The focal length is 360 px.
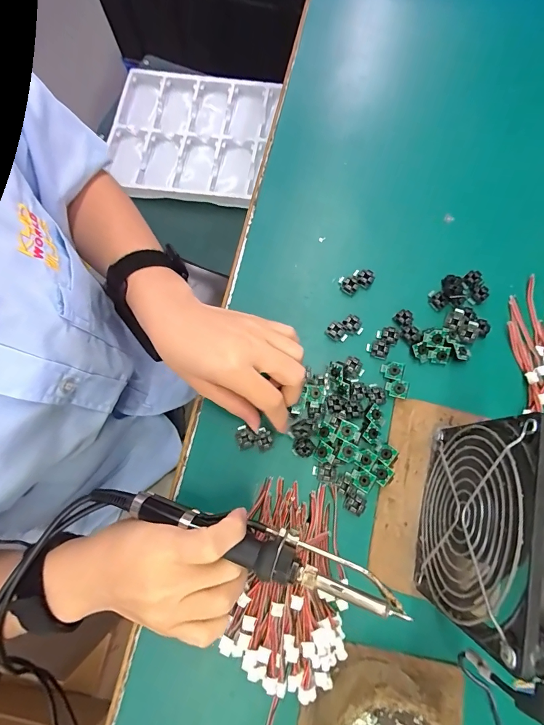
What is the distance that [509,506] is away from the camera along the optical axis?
18.5 cm

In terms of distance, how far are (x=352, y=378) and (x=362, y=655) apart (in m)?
0.201

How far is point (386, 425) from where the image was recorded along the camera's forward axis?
0.296 m

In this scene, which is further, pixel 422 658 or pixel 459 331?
pixel 459 331

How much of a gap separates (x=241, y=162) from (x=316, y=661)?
0.737 meters

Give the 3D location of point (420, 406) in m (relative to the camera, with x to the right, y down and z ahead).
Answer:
(0.124, 0.037, 0.303)

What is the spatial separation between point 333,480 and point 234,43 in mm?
963

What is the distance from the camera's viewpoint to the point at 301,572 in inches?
8.49

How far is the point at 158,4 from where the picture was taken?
0.829 meters

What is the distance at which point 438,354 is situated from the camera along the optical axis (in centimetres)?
30.8

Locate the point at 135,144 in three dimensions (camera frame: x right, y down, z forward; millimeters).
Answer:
(-265, -425, 702)

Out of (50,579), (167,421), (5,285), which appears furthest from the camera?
(167,421)

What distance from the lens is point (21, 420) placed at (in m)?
0.242

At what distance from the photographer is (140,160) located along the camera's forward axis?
27.66 inches

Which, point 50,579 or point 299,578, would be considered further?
point 50,579

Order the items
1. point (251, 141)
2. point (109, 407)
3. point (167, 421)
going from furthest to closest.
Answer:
point (251, 141) → point (167, 421) → point (109, 407)

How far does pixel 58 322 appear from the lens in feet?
0.801

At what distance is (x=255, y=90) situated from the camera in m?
0.724

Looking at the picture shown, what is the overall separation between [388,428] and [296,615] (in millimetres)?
151

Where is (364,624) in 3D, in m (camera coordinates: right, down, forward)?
(0.068, 0.191, 0.263)

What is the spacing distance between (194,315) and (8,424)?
0.141 meters

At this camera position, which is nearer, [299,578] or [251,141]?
[299,578]

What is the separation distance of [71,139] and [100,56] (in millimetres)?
901
